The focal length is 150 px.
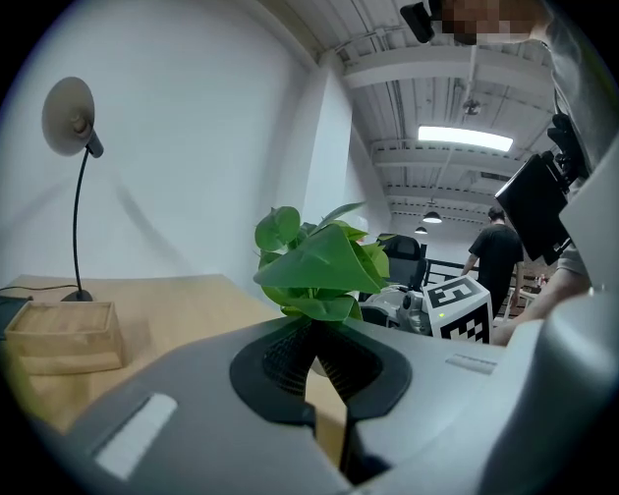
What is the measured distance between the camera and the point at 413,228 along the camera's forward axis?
14.492ft

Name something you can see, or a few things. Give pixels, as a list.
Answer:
- leaves [316, 267]
- person [498, 256]

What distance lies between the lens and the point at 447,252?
3.859 meters

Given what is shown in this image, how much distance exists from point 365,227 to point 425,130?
4.331 feet

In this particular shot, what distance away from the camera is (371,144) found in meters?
2.294

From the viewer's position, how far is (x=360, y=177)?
7.288 feet

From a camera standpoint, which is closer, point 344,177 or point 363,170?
point 344,177

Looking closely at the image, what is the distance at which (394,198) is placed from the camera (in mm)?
4147

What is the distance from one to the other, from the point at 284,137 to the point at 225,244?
812 mm

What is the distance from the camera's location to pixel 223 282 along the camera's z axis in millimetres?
623

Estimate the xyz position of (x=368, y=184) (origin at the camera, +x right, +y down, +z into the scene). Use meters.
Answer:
(1.162, -1.244, 2.644)

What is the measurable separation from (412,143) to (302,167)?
2.632 meters

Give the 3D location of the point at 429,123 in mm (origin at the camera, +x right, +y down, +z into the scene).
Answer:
(1778, -1845, 1397)

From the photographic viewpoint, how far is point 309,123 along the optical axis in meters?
0.841

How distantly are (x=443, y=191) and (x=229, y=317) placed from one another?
519.5 centimetres

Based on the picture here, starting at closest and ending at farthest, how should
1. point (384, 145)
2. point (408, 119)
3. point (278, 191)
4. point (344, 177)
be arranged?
point (278, 191) → point (344, 177) → point (408, 119) → point (384, 145)

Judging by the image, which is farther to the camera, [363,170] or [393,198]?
[393,198]

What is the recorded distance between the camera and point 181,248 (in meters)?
0.545
